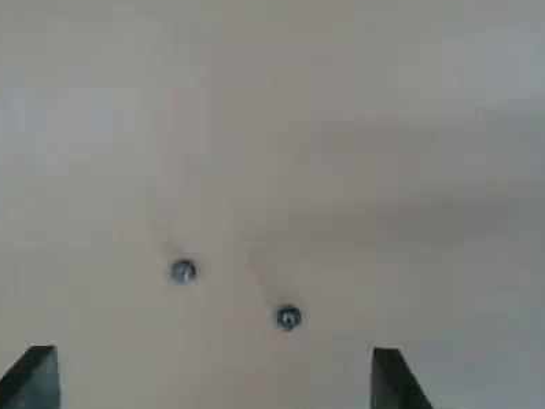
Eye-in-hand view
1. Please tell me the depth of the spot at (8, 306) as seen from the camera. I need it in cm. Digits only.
48.7
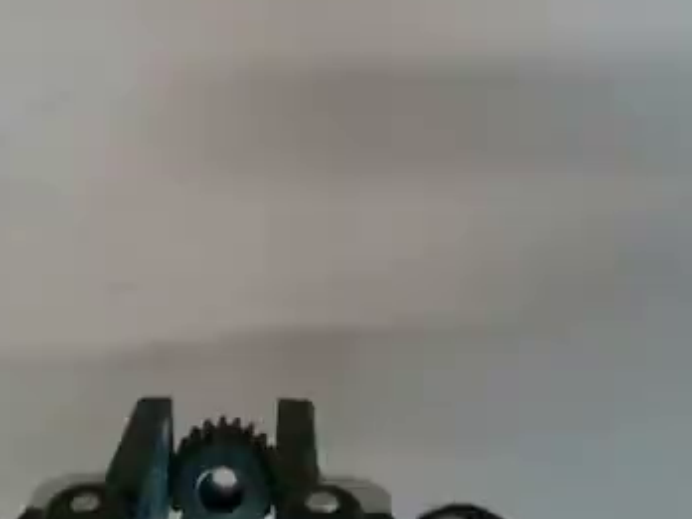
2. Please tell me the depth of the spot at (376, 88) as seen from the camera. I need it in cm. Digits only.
20.8
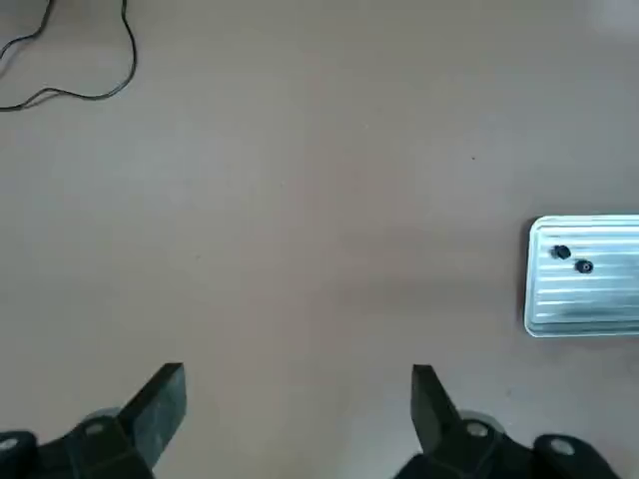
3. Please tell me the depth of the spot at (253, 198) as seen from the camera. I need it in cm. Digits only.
59.1
